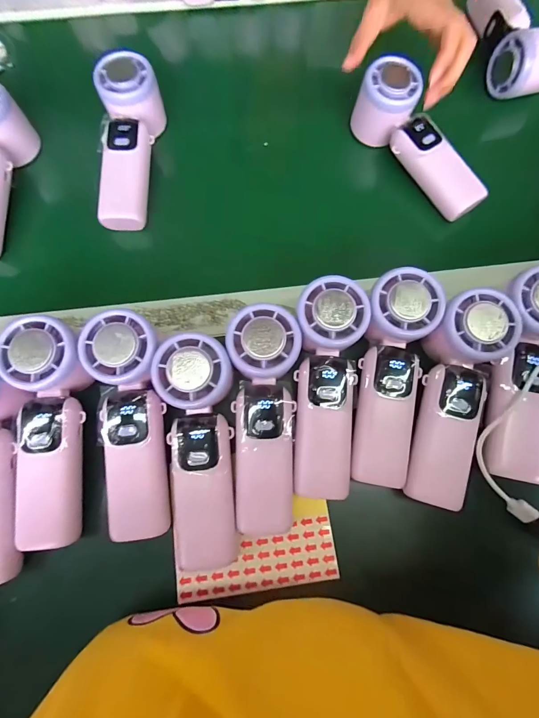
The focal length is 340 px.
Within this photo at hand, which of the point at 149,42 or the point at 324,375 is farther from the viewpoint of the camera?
the point at 149,42

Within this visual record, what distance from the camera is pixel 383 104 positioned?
1.089ft

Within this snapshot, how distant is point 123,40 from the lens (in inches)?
18.57

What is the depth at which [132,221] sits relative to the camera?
0.322 metres

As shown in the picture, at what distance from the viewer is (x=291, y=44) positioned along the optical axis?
1.627 ft

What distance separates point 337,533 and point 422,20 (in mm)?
472

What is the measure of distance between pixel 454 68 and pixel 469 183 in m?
0.102

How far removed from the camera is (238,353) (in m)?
0.250

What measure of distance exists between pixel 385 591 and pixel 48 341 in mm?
333

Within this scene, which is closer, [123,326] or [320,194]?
[123,326]

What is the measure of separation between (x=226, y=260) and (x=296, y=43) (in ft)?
1.135

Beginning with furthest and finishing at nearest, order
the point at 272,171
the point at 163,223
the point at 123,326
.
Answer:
1. the point at 272,171
2. the point at 163,223
3. the point at 123,326

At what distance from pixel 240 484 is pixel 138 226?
0.255 meters

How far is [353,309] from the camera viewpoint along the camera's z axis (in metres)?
0.256

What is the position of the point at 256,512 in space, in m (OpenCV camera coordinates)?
(-0.009, 0.110, 0.247)

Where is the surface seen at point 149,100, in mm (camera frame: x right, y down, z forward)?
(-117, -252, 335)

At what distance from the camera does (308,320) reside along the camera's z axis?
25.9cm

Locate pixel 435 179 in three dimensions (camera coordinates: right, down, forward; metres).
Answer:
(0.161, -0.174, 0.334)

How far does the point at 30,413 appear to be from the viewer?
0.834 ft

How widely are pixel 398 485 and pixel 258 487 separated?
10.5 centimetres

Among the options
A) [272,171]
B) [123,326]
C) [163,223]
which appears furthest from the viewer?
[272,171]

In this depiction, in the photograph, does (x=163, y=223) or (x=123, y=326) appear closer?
(x=123, y=326)

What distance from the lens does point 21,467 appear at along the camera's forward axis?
25.1cm
